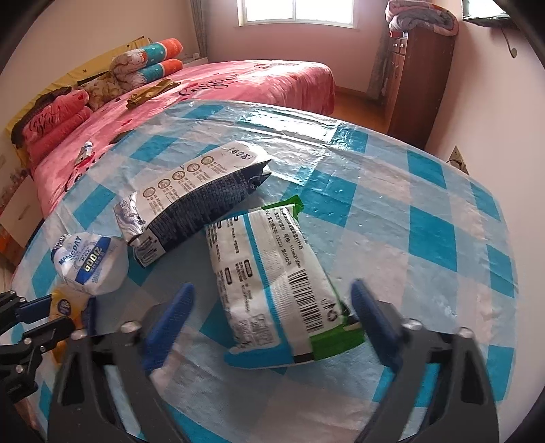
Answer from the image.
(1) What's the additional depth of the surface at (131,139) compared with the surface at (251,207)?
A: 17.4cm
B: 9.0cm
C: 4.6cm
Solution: B
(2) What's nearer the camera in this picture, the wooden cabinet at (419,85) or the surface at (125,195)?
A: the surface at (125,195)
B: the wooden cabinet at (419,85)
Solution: A
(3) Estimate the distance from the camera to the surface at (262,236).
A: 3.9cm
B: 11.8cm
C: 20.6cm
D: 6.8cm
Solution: B
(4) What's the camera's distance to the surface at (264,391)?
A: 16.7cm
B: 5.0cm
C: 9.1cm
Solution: C
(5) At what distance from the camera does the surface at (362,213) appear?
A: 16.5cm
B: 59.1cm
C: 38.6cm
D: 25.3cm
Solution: A
